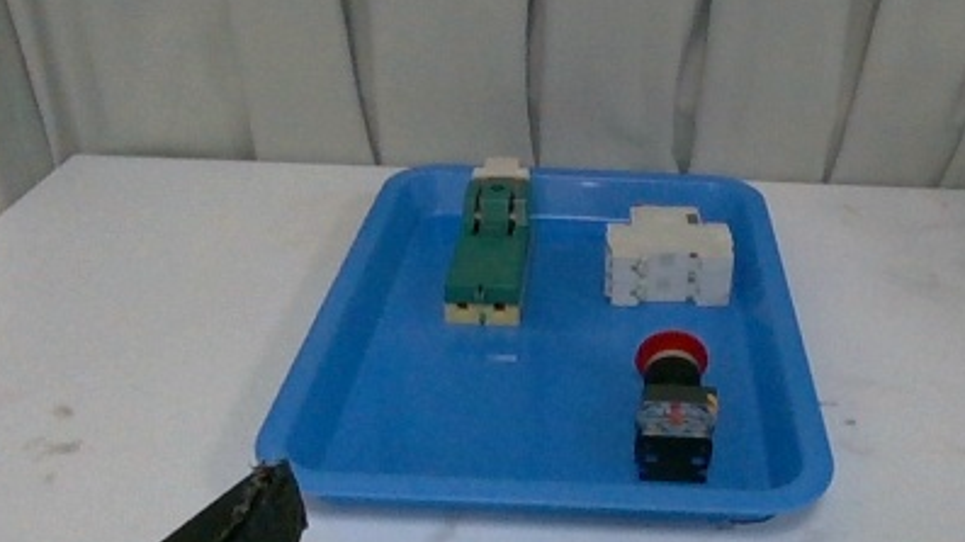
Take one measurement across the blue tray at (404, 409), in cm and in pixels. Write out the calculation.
Physical size ≈ 26.0 cm
Edge pixels: (312, 329), (803, 353)
Size in pixels = √((803 - 312)² + (353 - 329)²) = 492 px
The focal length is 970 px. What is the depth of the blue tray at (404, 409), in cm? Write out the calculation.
Depth = focal length × physical size / size in pixels = 970 × 26.0 / 492 = 51.3 cm
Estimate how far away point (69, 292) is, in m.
0.602
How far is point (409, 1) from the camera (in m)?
0.661
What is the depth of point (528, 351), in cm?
56.0
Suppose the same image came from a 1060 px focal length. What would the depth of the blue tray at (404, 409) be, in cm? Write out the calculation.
Depth = focal length × physical size / size in pixels = 1060 × 26.0 / 492 = 56.0 cm
